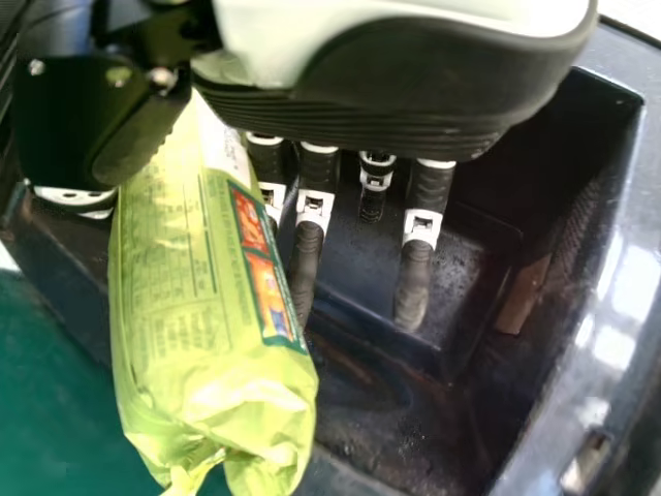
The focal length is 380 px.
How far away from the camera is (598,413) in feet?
0.258

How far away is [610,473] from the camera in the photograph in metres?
0.070

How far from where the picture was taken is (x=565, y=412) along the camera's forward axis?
8.2cm

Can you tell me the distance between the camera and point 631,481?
0.062 m

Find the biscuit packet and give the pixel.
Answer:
(212,310)

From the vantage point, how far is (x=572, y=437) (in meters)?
0.079
